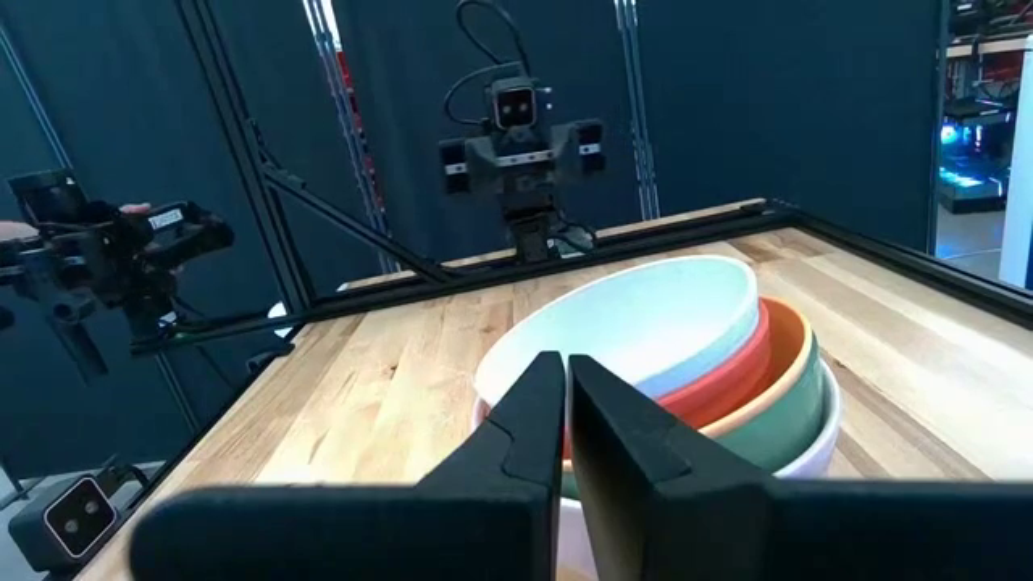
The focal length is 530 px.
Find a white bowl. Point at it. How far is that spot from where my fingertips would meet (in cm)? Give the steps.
Where the fingertips would meet: pixel (567, 382), depth ≈ 10.9 cm
White bowl: pixel (662, 320), depth ≈ 29.1 cm
Forward = object depth − fingertip depth = 29.1 − 10.9 = 18.2 cm
Right of the fingertips ≈ 7.0 cm
Down from the fingertips ≈ -0.3 cm
Total distance = √(forward² + right² + down²) = √(18.2² + 7.0² + (-0.3)²) = 19.5 cm
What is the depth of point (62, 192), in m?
0.636
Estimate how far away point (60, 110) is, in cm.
162.8
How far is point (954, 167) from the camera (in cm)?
310.8
